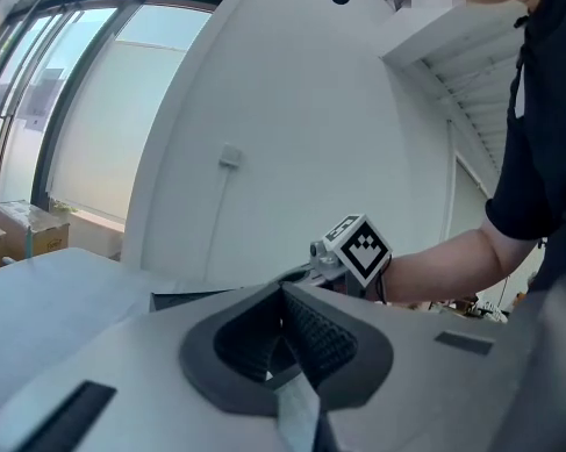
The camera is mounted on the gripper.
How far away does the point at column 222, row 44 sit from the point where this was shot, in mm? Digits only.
581

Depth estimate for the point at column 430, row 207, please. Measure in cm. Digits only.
127.7

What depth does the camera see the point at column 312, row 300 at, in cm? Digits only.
9.7

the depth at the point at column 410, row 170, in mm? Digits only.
1120

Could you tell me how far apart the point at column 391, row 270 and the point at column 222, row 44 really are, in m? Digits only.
1.139

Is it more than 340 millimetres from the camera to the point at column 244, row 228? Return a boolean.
true

